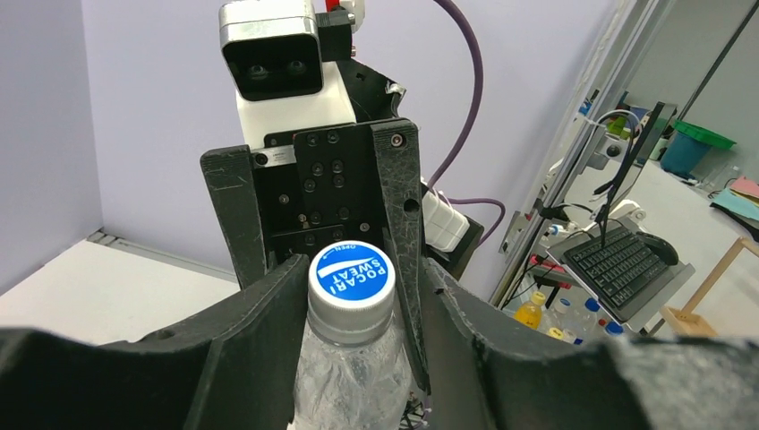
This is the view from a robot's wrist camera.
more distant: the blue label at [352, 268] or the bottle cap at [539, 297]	The bottle cap.
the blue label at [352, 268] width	2 cm.
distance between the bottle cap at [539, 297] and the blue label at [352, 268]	84 cm.
